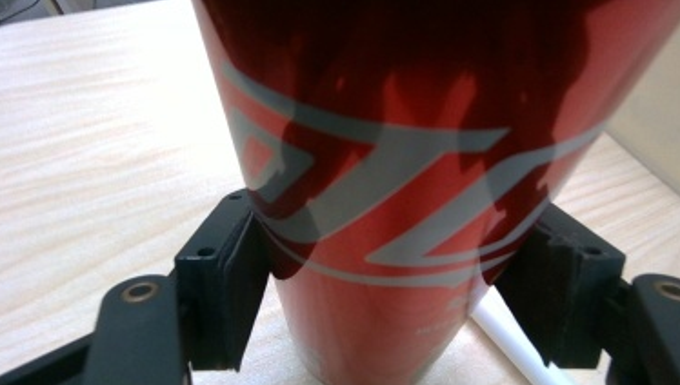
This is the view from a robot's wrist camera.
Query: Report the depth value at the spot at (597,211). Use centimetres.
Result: 19.3 centimetres
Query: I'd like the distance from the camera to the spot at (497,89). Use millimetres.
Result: 41 millimetres
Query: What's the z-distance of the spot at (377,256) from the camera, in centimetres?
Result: 6.3 centimetres
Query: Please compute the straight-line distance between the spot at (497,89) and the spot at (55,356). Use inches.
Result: 2.9 inches
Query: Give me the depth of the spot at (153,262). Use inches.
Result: 6.9 inches
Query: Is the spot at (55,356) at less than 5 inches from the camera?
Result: Yes
